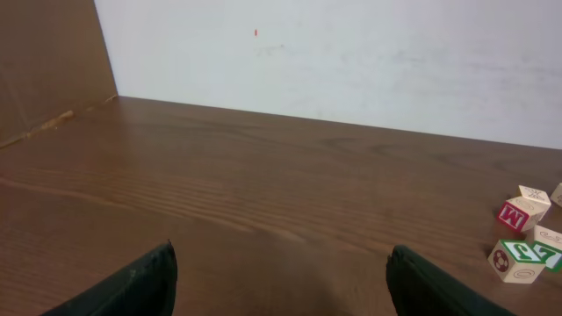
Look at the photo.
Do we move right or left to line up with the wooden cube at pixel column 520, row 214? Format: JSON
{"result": "right"}
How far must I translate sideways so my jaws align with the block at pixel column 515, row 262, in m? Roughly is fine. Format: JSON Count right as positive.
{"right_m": 0.23}
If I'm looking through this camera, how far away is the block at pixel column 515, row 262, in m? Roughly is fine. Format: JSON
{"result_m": 0.27}
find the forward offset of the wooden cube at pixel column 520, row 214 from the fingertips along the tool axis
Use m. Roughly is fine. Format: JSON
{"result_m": 0.20}
